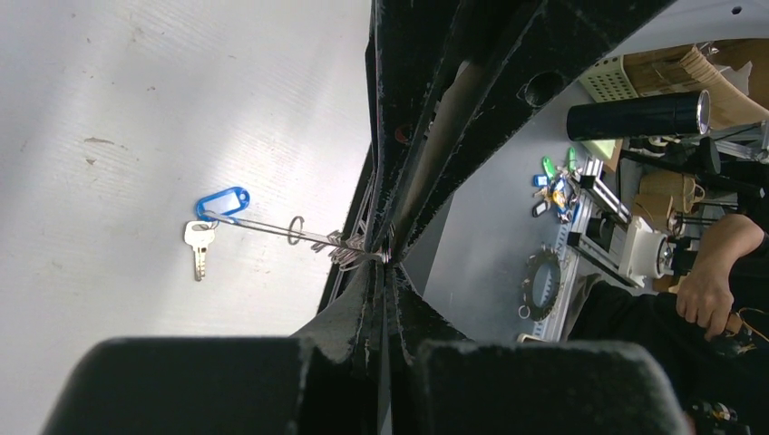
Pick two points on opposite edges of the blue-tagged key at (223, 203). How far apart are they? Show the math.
Physical span ≈ 4.8 cm
Edge pixels: (197, 213), (249, 194)
Span in the image = √((249 - 197)² + (213 - 194)²) = 55 px
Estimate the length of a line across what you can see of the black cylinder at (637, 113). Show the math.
Physical span ≈ 6.7 cm
Edge pixels: (636, 99), (641, 136)
Span in the image = √((641 - 636)² + (136 - 99)²) = 37 px
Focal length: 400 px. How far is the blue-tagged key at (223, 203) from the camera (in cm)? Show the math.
Distance = focal length · physical span / span in the image = 400 · 4.8 / 55 = 34.9 cm
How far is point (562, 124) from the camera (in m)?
0.753
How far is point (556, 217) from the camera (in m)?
0.772
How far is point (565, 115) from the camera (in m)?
0.757
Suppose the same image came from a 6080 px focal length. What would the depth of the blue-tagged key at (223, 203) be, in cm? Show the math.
Distance = focal length · physical span / span in the image = 6080 · 4.8 / 55 = 530.6 cm
